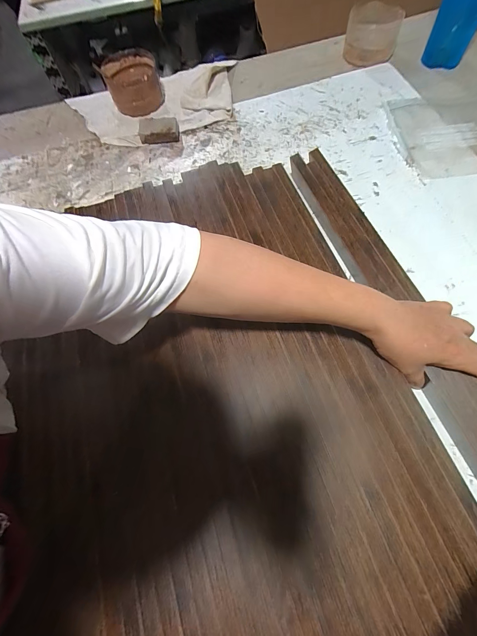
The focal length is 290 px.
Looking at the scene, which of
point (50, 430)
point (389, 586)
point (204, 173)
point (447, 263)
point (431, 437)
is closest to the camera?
point (389, 586)

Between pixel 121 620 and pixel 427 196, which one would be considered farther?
pixel 427 196

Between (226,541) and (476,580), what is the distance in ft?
0.676

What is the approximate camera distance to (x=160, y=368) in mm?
334

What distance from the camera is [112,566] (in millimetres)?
258

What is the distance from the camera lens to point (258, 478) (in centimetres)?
27.9

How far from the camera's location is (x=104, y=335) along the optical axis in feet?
0.902

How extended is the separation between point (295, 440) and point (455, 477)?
0.147m

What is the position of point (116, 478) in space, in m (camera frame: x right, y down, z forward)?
(-0.123, 0.162, 0.296)

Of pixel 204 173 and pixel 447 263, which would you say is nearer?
pixel 447 263

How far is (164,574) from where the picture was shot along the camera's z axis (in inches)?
9.93

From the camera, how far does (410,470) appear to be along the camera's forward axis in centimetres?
27.3

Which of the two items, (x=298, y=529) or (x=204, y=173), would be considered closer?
(x=298, y=529)

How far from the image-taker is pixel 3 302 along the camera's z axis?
181 mm

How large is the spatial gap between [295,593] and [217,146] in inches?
25.27

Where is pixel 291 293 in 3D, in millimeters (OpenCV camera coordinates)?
(47, -22, 257)

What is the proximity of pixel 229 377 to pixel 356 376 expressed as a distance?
13.6 cm

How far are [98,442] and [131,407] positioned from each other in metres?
0.046

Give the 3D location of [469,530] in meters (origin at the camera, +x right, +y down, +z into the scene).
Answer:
(0.198, 0.183, 0.252)

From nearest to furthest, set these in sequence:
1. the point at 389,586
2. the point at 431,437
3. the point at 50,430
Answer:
the point at 389,586 → the point at 431,437 → the point at 50,430

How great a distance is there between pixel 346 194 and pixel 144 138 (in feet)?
1.320

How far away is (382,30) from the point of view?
62.3 centimetres

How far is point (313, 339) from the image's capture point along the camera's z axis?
1.085 ft
